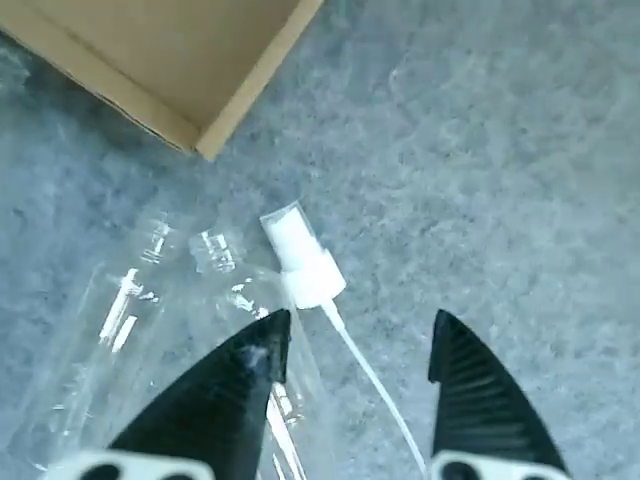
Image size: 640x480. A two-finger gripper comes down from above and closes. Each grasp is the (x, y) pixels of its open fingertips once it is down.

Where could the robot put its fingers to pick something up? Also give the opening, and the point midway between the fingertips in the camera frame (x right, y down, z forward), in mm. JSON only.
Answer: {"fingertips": [[256, 283], [342, 226]], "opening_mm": 45, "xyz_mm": [-14, 6, 191]}

